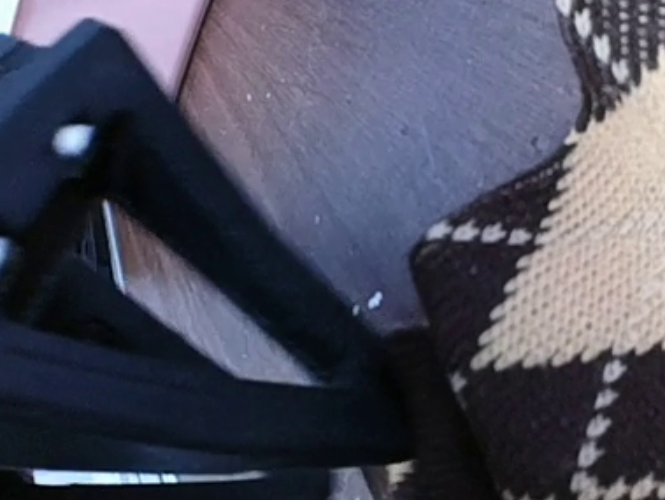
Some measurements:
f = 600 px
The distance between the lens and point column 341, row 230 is 136 millimetres.
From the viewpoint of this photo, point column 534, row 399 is 74 millimetres away.
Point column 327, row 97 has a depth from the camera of 150 millimetres.
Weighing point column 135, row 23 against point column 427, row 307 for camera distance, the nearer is point column 427, row 307.
